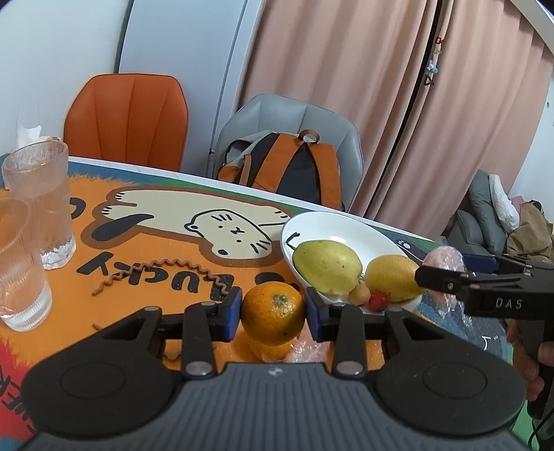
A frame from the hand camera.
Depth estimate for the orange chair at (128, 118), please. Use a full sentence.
The picture puts the orange chair at (128, 118) at a depth of 78.9 cm.
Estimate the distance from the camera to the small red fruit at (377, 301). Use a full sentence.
The small red fruit at (377, 301) sits 27.9 cm from the camera.
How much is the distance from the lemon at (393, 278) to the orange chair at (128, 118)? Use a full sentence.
Going straight from the lemon at (393, 278) to the orange chair at (128, 118) covers 98.0 cm.
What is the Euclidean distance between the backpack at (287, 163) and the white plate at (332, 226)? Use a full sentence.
A string stretched from the backpack at (287, 163) to the white plate at (332, 226) would measure 37.2 cm.
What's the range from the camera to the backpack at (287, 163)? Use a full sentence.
Seen from the camera, the backpack at (287, 163) lies at a depth of 71.4 cm.
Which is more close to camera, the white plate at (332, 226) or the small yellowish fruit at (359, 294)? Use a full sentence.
Weighing the white plate at (332, 226) against the small yellowish fruit at (359, 294) for camera distance, the nearer is the small yellowish fruit.
